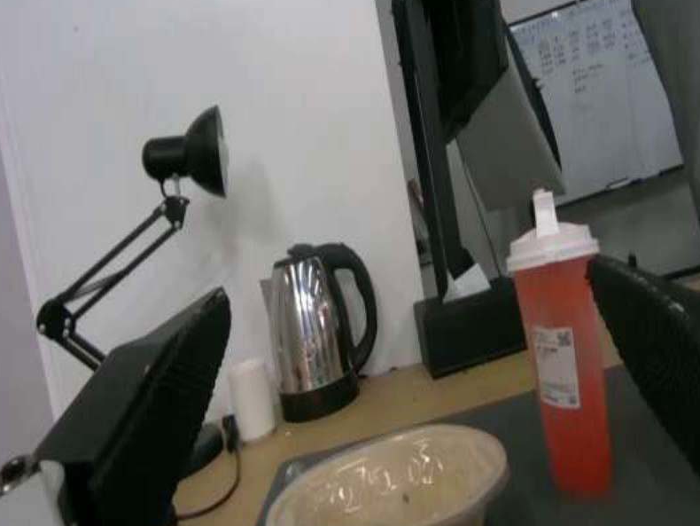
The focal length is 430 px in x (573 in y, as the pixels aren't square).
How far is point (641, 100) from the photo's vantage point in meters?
2.671

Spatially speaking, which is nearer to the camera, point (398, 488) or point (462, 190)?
point (398, 488)

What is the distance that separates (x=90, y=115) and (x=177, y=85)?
0.662 ft

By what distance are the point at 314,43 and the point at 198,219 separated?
1.236 feet

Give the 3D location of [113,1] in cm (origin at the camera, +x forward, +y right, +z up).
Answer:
(94.2, -50.8, 42.3)

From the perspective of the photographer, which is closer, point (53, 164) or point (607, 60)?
point (53, 164)

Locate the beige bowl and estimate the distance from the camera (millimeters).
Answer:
(388, 490), 438 millimeters

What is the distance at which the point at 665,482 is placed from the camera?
0.399 m

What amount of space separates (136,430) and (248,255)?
88.6cm

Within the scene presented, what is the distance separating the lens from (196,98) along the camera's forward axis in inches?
36.98

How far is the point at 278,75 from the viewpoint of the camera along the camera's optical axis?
3.014ft

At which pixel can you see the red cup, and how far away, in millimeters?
(566, 366), 398 millimeters

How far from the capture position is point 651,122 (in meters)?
2.678

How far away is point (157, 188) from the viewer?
962 mm

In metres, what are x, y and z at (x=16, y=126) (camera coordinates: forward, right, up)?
(0.978, -0.734, 0.226)

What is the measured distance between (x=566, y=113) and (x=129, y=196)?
2.645 metres

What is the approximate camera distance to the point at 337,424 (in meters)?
0.746

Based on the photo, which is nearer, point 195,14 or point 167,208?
point 167,208

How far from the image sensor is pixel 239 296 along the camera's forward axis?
961 millimetres
